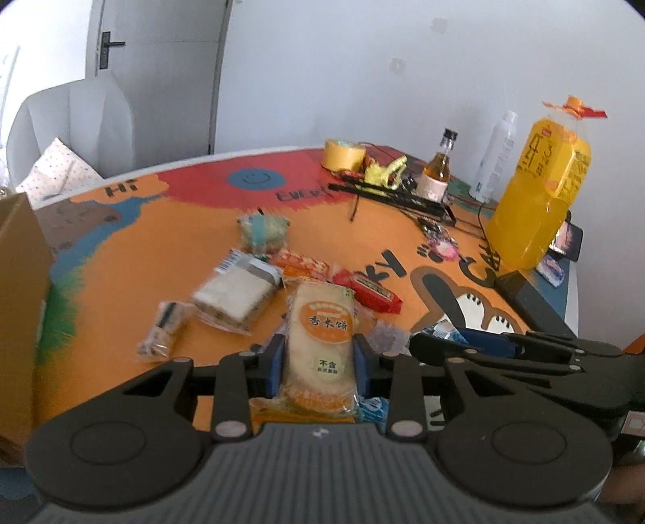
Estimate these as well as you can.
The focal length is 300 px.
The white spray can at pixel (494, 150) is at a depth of 0.56 meters.
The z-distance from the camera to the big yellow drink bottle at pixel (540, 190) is 0.34 meters.
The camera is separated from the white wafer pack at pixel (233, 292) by 0.24 meters.
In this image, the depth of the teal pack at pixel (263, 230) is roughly 0.31 meters.
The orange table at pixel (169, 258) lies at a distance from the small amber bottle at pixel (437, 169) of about 0.45 meters.
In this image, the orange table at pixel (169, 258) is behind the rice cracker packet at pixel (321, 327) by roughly 0.14 meters.
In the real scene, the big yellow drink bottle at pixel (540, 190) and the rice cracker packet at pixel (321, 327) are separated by 0.40 meters, point to point.
